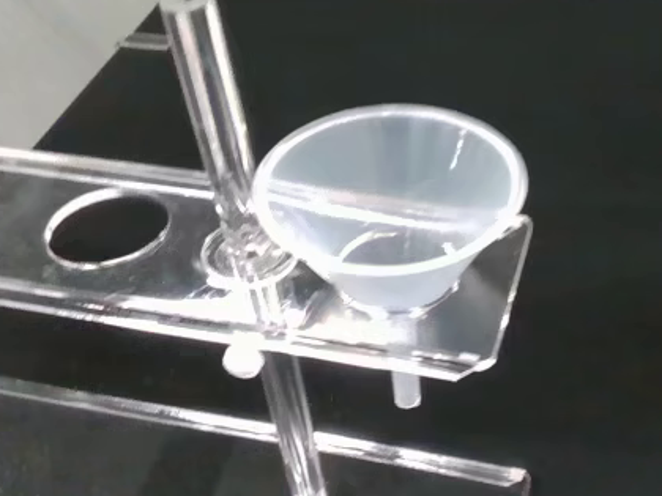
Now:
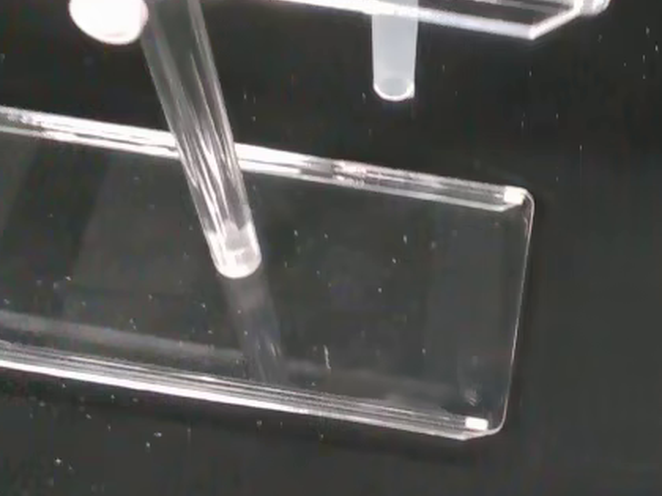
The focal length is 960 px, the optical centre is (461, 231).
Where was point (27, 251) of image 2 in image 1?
out of view
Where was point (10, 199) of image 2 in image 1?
[166, 471]
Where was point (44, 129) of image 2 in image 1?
[194, 422]
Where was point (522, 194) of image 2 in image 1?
[522, 474]
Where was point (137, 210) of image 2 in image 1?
[250, 480]
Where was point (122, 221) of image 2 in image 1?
[239, 488]
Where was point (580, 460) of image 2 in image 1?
out of view
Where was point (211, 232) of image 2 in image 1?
out of view
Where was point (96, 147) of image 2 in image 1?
[227, 435]
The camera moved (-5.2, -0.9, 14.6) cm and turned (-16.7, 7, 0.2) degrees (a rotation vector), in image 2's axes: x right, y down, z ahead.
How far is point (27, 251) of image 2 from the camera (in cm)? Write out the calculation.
In image 1: out of view, so can't triangulate
Estimated depth ≈ 33.5 cm
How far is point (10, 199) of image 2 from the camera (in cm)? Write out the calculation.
In image 1: (166, 471)
Lens distortion: small
With the camera's turn undone = (166, 471) rotated by (16.7, -7, -0.2) degrees = (43, 192)
Shift in x = 43 − 10 = 33 px
Pixels from centre = 43 − 461 = -418 px
Depth = (focal length × move right − pixels from centre × move ahead) ÷ shift = (960 × (-5.2) − (-418) × 14.6) ÷ 33 = (-4992 − (-6102.8)) ÷ 33 = 1110.8 ÷ 33 = 33.7 cm
